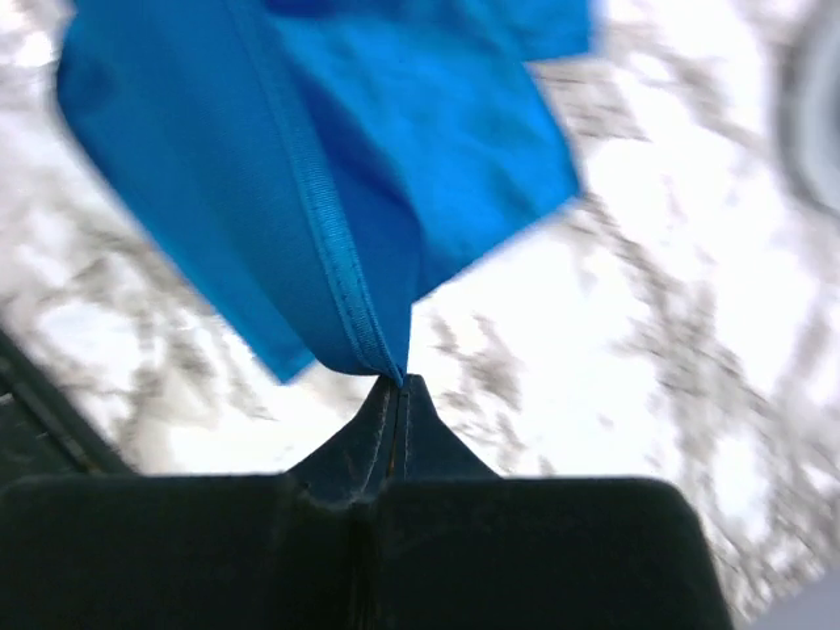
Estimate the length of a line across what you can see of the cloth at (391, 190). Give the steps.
True size ~ 24.7 cm
Opposite edges: (116, 190), (578, 190)
Size in pixels = 578 - 116 = 462 px
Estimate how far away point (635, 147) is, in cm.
30.6
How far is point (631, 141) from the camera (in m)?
0.30
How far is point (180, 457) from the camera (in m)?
0.29
